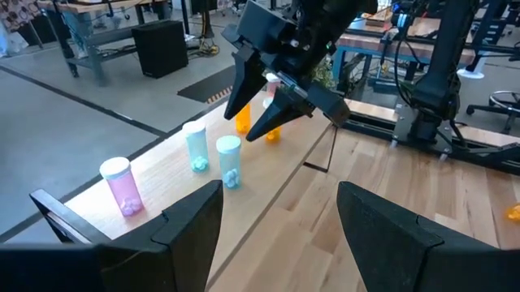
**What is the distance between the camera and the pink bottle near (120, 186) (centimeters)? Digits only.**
24.9

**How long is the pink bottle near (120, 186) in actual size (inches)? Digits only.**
2.5

